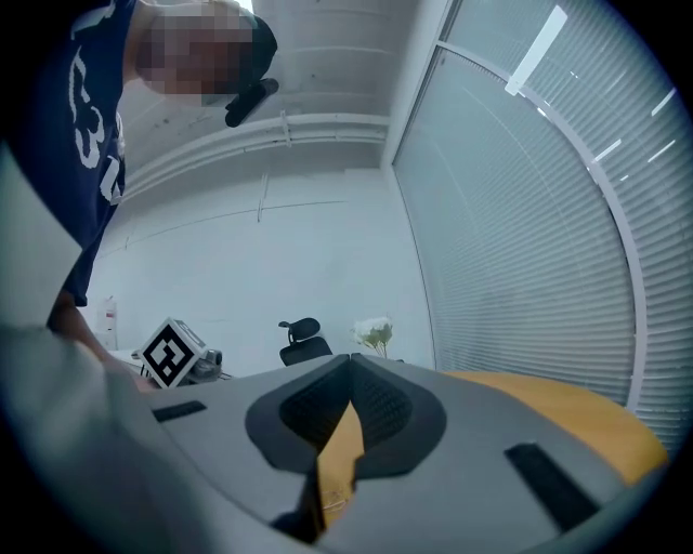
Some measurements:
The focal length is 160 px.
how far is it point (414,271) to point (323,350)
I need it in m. Close to 0.9 m.
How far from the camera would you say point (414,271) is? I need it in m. Point (414,271) sits about 1.2 m away.
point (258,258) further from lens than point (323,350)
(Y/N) Y
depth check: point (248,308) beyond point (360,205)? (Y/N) N
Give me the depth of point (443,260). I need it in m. It's about 0.9 m away.
